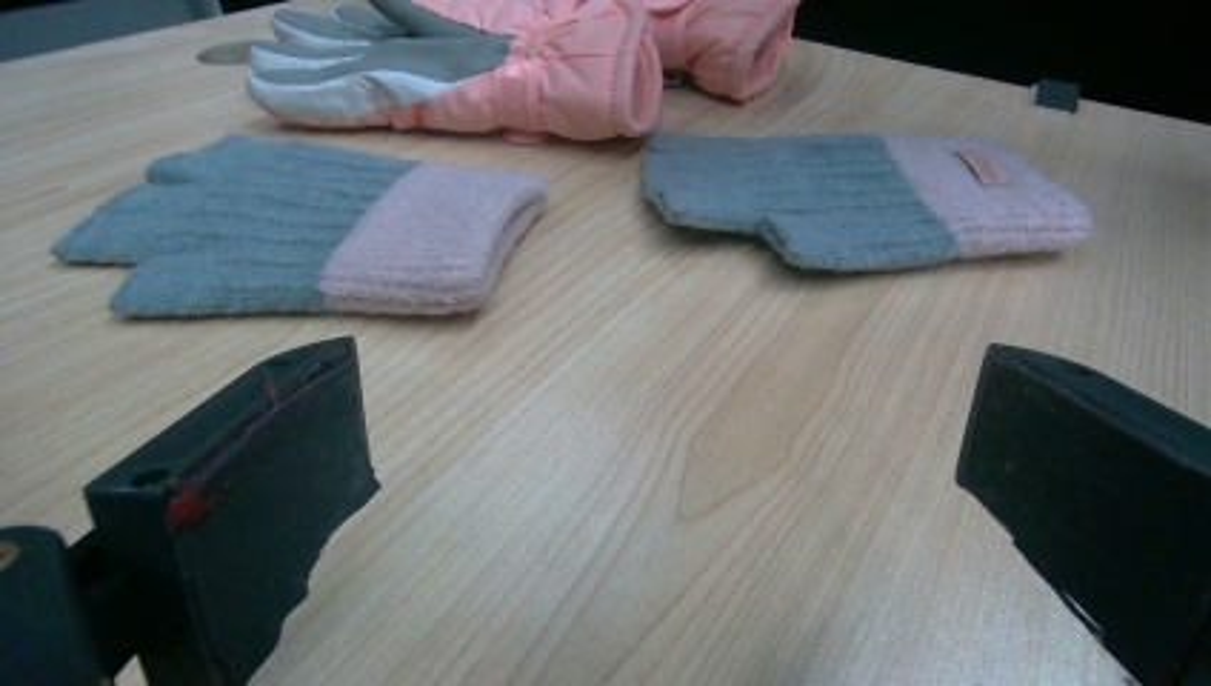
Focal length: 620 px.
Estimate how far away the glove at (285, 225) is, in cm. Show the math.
Real size ≈ 15.9 cm
Edges: (72, 228), (529, 223)
Apparent size = √((529 − 72)² + (228 − 223)²) = 457 px
Distance from the camera = focal length × real size ÷ apparent size = 620 × 15.9 ÷ 457 = 21.6 cm
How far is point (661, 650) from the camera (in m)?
0.121
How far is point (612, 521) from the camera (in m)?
0.143
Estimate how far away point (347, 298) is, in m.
0.191
